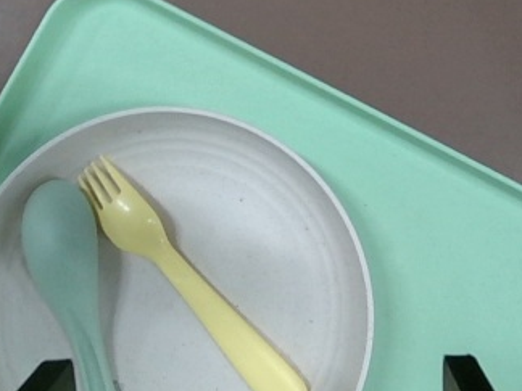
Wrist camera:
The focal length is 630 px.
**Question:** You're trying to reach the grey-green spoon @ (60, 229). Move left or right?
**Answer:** It's left for the grey-green spoon @ (60, 229).

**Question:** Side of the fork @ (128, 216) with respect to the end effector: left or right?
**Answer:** left

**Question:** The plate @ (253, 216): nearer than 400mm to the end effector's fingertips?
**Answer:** Yes.

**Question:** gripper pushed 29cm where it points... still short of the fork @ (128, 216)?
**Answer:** No.

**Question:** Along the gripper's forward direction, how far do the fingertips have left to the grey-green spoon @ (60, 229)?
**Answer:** 128mm from the fingertips.

